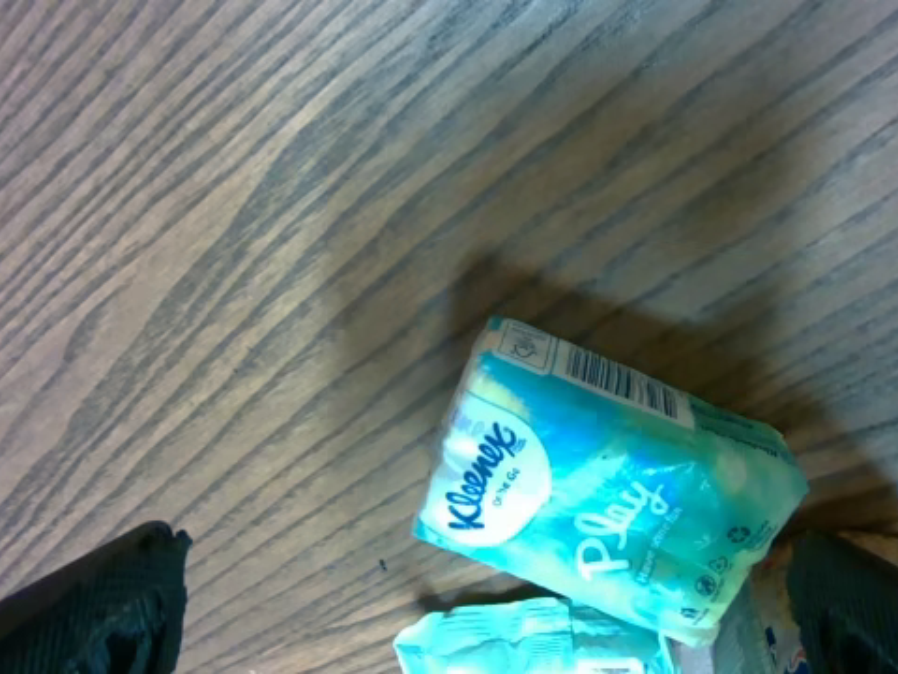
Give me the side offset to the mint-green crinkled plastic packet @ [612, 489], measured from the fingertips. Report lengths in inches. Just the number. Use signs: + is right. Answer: +0.9
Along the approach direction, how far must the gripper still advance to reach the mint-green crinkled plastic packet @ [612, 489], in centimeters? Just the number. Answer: 3.1
